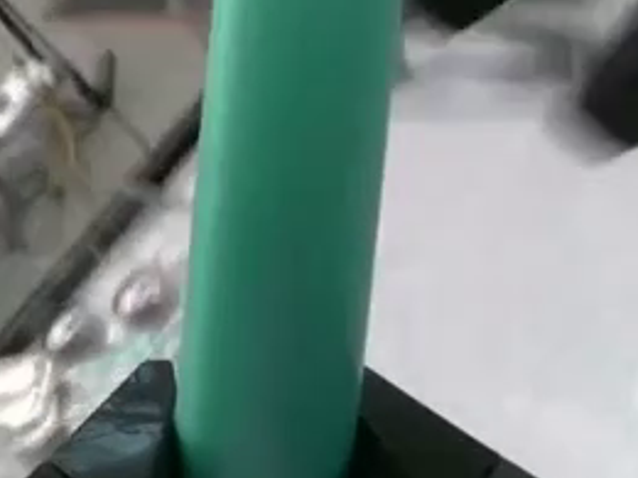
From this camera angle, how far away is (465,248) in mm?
400

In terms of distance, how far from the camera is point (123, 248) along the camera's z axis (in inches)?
21.19

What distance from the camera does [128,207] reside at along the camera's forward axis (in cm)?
56.0

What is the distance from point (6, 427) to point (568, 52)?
36.7 cm

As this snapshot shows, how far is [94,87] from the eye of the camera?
2.97m

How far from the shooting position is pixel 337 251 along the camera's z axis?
8.1cm

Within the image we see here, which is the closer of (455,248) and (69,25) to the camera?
(455,248)

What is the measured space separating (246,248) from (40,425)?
38.7cm

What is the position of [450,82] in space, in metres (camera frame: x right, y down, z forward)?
(0.073, -0.092, 0.494)

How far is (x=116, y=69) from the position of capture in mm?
2991

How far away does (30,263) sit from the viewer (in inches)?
20.43

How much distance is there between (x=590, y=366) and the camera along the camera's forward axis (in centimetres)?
32.8

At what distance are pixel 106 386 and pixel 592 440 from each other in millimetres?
247

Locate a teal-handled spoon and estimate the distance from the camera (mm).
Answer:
(285, 136), 78 mm

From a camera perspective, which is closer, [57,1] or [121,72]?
[121,72]

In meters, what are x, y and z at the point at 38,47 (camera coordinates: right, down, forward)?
(-1.167, -0.802, 3.175)

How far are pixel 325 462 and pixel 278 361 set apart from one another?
0.039 feet

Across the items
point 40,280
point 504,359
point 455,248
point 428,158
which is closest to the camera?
point 504,359
